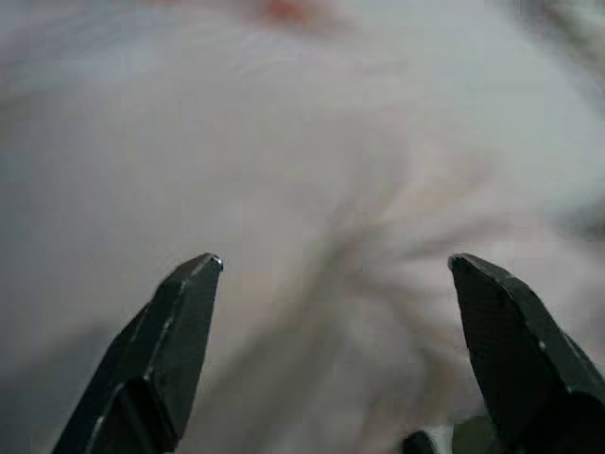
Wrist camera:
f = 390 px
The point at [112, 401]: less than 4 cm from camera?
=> No
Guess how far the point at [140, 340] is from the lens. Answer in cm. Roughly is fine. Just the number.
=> 7
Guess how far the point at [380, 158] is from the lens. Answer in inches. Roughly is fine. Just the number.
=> 9
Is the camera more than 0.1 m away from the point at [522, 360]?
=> No
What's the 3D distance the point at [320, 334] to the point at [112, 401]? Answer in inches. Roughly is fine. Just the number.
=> 4
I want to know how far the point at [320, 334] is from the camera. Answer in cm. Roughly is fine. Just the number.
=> 16
